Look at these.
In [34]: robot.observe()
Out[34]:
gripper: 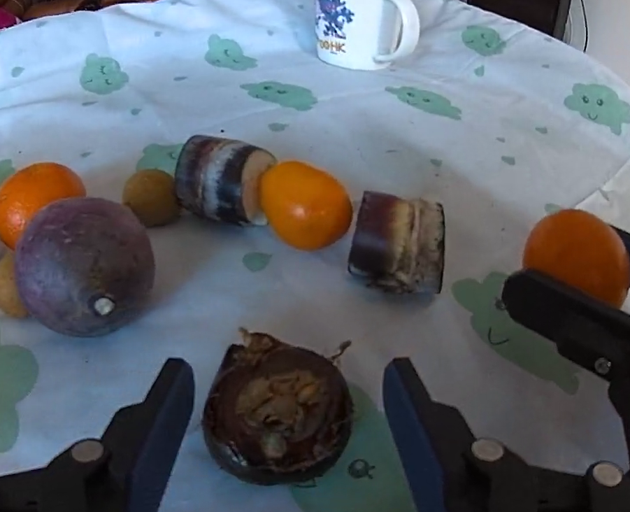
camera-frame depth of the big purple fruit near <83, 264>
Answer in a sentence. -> The big purple fruit near <83, 264> is at a depth of 116 mm.
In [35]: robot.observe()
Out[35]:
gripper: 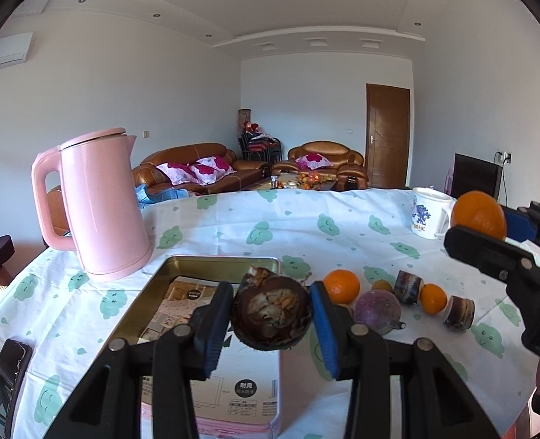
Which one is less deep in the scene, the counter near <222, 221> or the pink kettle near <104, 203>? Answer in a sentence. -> Of the counter near <222, 221> and the pink kettle near <104, 203>, the shallower in depth is the pink kettle.
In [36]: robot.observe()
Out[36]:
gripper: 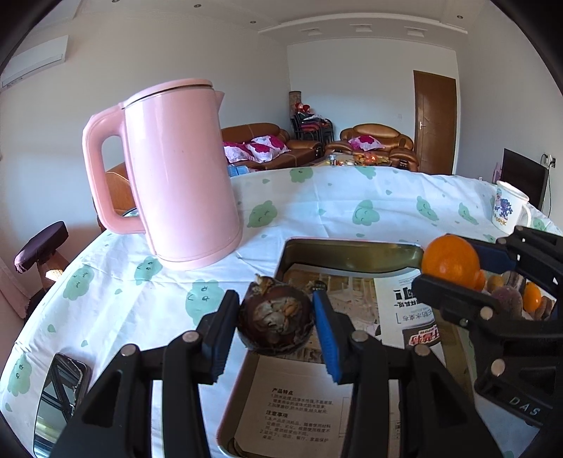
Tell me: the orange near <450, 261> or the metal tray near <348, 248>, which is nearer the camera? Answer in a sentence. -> Measured from the camera, the closer of the orange near <450, 261> and the metal tray near <348, 248> is the orange.
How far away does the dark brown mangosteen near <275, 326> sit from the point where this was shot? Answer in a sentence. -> Looking through the camera, the dark brown mangosteen near <275, 326> is about 97 mm away.
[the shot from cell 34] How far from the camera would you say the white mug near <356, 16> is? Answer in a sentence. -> The white mug near <356, 16> has a depth from the camera of 329 mm.
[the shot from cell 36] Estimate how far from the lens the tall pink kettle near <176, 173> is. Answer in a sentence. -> The distance from the camera to the tall pink kettle near <176, 173> is 212 mm.
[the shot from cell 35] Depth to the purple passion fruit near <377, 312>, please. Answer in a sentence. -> The purple passion fruit near <377, 312> lies at roughly 181 mm from the camera.
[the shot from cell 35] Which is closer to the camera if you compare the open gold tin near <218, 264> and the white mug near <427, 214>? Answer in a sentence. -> Of the open gold tin near <218, 264> and the white mug near <427, 214>, the camera is closer to the open gold tin.
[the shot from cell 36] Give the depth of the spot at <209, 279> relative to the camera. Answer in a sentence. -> Looking through the camera, the spot at <209, 279> is about 240 mm away.
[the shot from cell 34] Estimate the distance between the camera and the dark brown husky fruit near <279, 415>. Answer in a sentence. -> The distance from the camera to the dark brown husky fruit near <279, 415> comes out to 102 mm.
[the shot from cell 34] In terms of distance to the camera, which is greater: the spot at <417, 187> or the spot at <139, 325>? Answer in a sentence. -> Depth comparison of the spot at <417, 187> and the spot at <139, 325>: the farther is the spot at <417, 187>.
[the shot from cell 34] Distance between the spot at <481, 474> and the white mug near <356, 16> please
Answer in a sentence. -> The spot at <481, 474> and the white mug near <356, 16> are 360 mm apart.
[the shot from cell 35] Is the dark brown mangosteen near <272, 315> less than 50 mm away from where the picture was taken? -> No.
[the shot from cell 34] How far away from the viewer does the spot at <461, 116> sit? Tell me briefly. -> The depth of the spot at <461, 116> is 309 mm.
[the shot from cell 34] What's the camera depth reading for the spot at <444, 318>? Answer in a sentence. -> The spot at <444, 318> appears at a camera distance of 162 mm.
